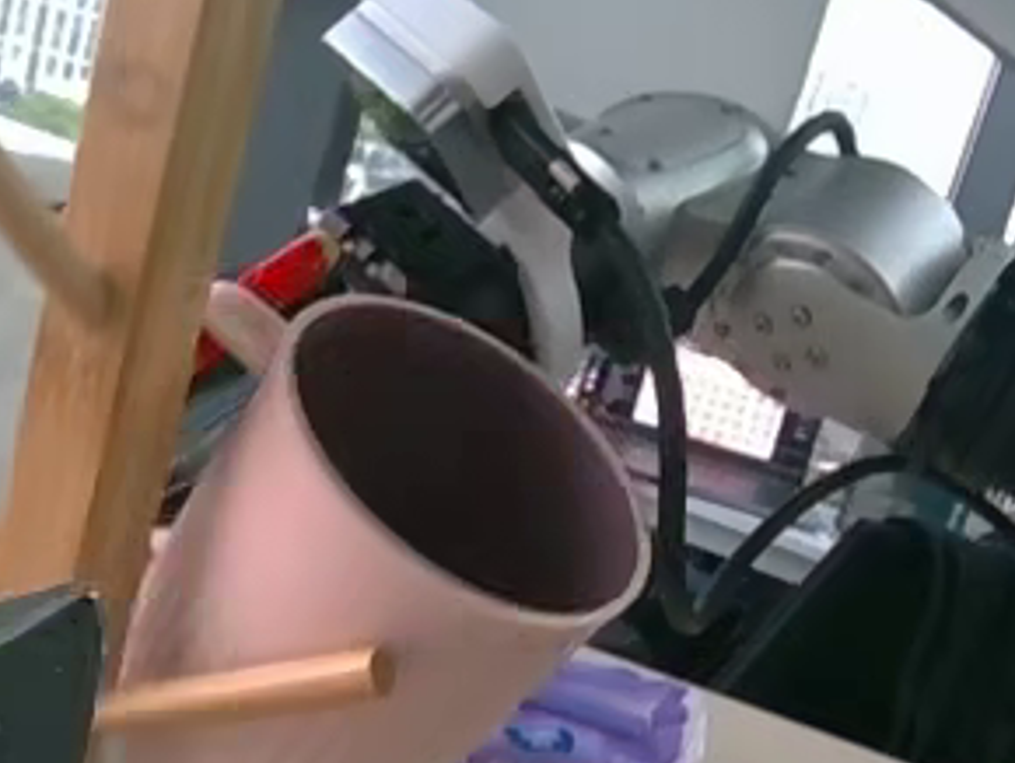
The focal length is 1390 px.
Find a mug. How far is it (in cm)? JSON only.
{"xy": [355, 575], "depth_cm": 22.7}
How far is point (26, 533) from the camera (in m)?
0.249
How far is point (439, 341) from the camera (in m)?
0.275
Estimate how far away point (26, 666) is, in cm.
8.5
